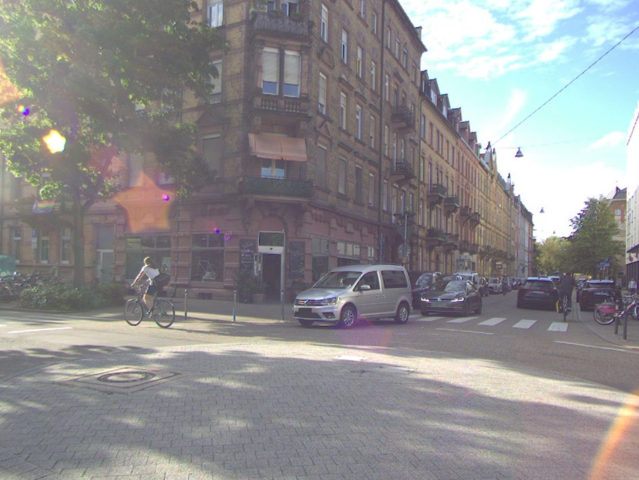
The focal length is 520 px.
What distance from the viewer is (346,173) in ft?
95.3

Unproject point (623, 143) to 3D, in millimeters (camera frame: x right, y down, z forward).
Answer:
(37577, -11350, 68595)

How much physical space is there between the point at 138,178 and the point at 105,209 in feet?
8.77

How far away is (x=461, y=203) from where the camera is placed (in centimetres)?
5904

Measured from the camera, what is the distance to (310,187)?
2482 centimetres

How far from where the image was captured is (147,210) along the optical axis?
83.2ft

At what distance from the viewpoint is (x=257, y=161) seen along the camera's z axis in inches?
921

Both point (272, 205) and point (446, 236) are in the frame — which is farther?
point (446, 236)

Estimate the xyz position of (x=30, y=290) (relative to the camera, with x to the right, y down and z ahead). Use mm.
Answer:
(-10990, 1827, 18730)

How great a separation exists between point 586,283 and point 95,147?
80.0 ft

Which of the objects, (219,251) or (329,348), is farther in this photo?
(219,251)

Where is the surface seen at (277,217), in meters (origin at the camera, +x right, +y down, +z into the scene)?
(-1.94, -1.01, 23.78)

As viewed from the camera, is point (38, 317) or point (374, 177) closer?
point (38, 317)

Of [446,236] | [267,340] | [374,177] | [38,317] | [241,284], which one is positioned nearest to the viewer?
[267,340]

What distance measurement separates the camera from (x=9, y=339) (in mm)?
9401

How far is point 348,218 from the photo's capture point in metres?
29.3

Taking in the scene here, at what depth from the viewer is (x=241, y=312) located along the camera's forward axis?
683 inches

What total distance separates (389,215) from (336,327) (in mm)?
24106

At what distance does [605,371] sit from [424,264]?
38.3m

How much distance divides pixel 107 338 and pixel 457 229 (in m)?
52.8

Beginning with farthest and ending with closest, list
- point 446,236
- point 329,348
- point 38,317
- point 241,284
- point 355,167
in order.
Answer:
point 446,236 → point 355,167 → point 241,284 → point 38,317 → point 329,348

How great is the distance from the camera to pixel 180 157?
59.6 feet

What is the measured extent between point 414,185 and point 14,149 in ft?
98.8
